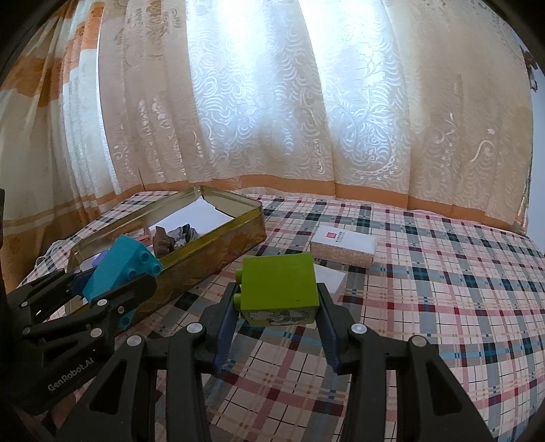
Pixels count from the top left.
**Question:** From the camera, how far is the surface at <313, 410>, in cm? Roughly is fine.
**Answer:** about 11 cm

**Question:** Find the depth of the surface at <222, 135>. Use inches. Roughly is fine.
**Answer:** about 16 in

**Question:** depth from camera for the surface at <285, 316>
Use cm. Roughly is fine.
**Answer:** about 10 cm

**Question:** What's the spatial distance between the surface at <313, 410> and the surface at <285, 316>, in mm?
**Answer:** about 85 mm

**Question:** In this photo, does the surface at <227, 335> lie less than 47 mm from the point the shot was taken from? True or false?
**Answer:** false

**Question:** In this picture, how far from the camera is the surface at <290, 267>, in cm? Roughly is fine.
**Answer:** about 11 cm

